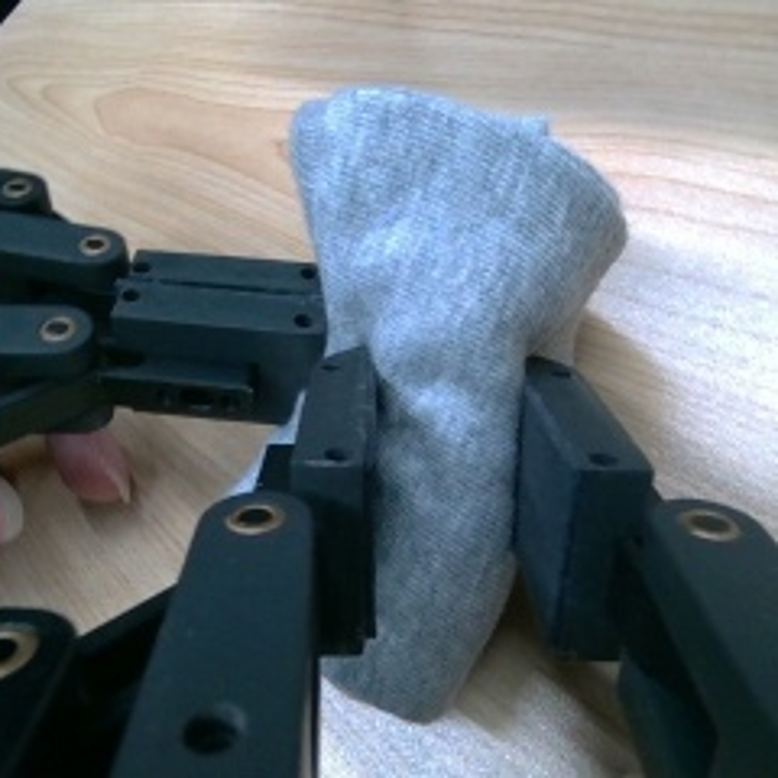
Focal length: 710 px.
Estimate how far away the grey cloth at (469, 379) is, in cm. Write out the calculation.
Physical size ~ 6.4 cm
Opposite edges: (452, 102), (486, 636)
Apparent size = sqrt((486 - 452)**2 + (636 - 102)**2) = 535 px
Distance = focal length * physical size / apparent size = 710 * 6.4 / 535 = 8.5 cm
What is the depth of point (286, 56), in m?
0.220
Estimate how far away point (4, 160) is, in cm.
30.0
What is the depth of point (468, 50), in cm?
17.6
